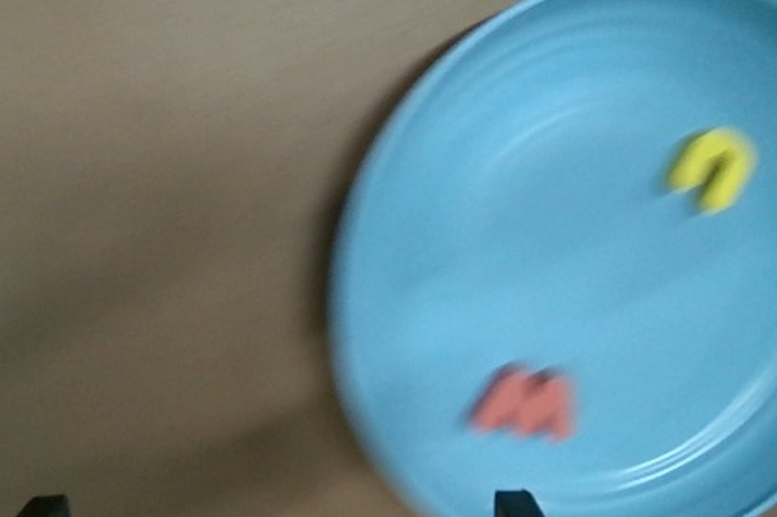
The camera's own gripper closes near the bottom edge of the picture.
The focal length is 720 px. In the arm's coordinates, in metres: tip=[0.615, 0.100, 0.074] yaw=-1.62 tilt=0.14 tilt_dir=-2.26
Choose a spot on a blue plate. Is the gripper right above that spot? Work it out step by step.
Blue plate: pixel (520, 230)
Where the gripper would land: (270, 376)
Error right in the picture ≈ 0.083 m
Error up in the picture ≈ 0.047 m
Picture right, in the arm's axes = (cos(yaw), sin(yaw)) = (cos(-1.62), sin(-1.62)) = (-0.049, -0.999)
Picture up, in the arm's axes = (-sin(yaw), cos(yaw)) = (0.999, -0.049)
Move = error right * picture right + error up * picture up = 0.083 * (-0.049, -0.999) + 0.047 * (0.999, -0.049) = (0.043, -0.085) m
New position = tip + move = (0.615, 0.100) + (0.043, -0.085) = (0.658, 0.015) m
Distance to move = sqrt(0.043^2 + (-0.085)^2) = 0.095 m
Lined up (within 0.02 m)? 0.095 >= 0.02, so no
